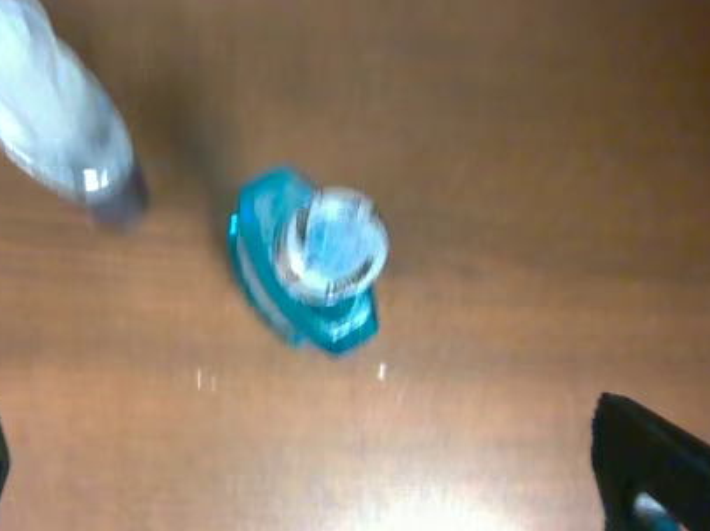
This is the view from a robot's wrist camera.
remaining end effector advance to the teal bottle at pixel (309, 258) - 7.8 centimeters
